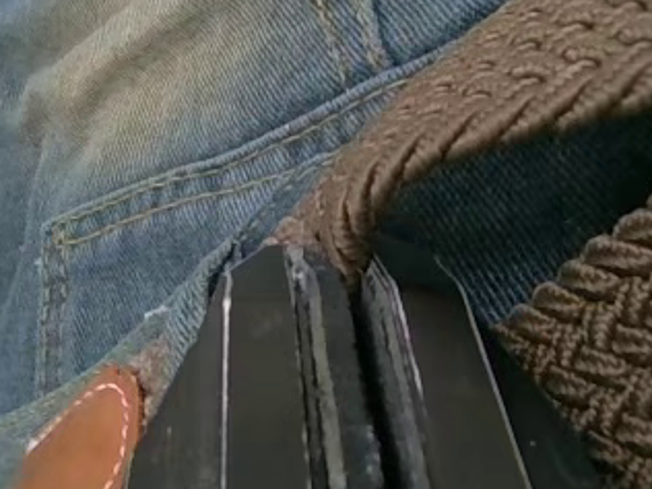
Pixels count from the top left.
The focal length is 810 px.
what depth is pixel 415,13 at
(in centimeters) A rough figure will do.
11
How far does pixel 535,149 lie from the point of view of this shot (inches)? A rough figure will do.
3
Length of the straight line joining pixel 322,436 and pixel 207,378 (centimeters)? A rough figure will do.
1
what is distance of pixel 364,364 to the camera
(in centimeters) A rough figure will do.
7
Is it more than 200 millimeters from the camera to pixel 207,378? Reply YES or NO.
NO.
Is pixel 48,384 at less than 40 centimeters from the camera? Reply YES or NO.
YES.
